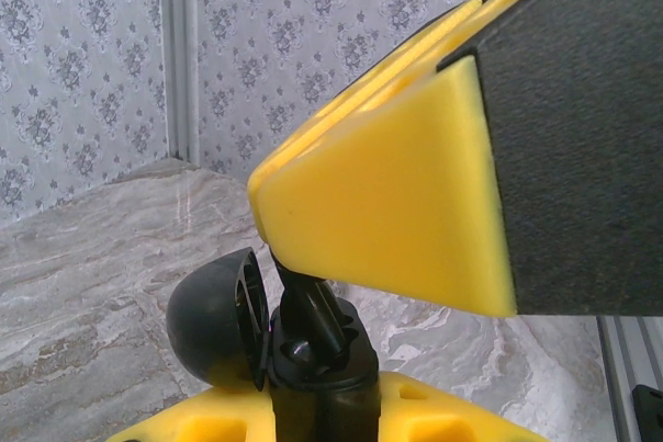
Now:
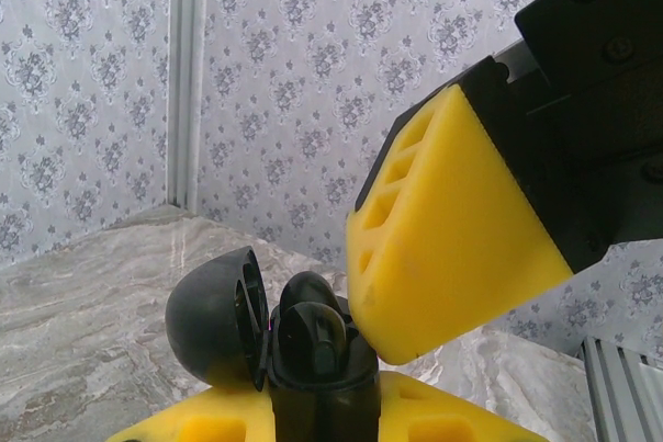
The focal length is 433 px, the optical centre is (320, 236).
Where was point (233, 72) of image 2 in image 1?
[229, 14]
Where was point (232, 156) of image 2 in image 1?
[232, 104]
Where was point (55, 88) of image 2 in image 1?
[43, 34]
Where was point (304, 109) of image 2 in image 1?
[305, 50]
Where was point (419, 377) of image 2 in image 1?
[427, 319]
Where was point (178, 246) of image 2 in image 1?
[182, 198]
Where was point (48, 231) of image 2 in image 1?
[51, 187]
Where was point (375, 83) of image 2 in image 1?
[379, 19]
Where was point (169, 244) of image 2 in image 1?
[173, 196]
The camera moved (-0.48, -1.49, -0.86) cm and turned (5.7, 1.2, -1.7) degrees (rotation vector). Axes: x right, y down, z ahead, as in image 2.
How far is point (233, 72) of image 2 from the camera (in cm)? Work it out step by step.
In image 1: (229, 14)
Lens distortion: small
Corrected for the turn = (229, 14) rotated by (-5.7, -1.2, 1.7) degrees = (229, 63)
Disparity in y = 63 - 72 = -9 px, too small to triangulate
Depth by eye ≈ 71.7 cm
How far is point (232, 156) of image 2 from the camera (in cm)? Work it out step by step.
In image 1: (232, 104)
Lens distortion: small
Corrected for the turn = (232, 104) rotated by (-5.7, -1.2, 1.7) degrees = (228, 147)
Disparity in y = 147 - 156 = -9 px, too small to triangulate
Depth by eye ≈ 77.6 cm
